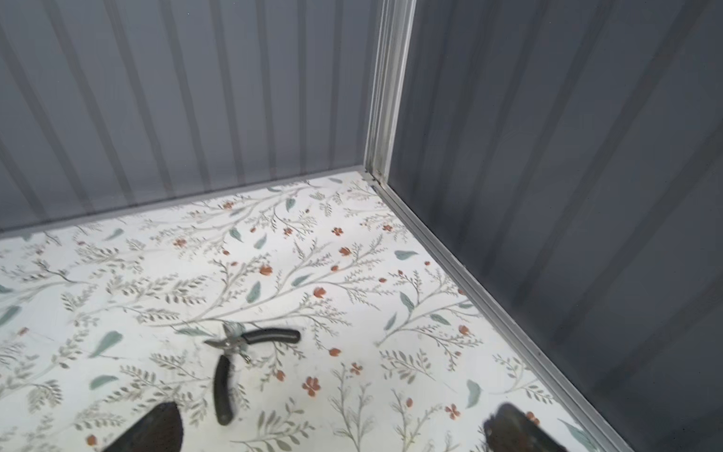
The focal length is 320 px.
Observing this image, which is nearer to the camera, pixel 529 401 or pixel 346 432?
pixel 346 432

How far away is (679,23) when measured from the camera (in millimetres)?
241

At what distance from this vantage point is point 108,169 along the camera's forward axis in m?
0.431

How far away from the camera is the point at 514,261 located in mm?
402

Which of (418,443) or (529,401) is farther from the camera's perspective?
(529,401)

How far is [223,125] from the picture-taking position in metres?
0.475

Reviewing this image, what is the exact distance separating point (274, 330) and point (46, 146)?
1.251ft

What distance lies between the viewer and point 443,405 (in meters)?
0.289

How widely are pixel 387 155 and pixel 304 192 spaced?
188mm

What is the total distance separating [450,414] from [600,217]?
0.216 metres

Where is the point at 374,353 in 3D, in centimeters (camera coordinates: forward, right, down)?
(31.9, 1.2, 12.1)

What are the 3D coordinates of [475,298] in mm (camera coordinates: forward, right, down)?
(388, 134, 83)

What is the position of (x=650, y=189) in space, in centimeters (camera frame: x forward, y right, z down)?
(27.2, 22.7, -2.6)

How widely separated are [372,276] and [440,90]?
0.859 feet

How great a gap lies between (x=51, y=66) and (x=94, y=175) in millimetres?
135

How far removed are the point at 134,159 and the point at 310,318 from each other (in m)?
0.345

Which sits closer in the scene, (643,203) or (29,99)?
(643,203)

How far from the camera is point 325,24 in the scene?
1.536 ft

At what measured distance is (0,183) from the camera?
1.246ft

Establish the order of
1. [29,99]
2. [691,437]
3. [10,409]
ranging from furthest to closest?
[29,99]
[691,437]
[10,409]

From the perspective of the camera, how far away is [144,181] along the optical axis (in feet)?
1.519

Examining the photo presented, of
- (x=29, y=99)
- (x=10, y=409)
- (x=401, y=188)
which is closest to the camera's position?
(x=10, y=409)

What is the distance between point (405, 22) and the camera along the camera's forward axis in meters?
0.490
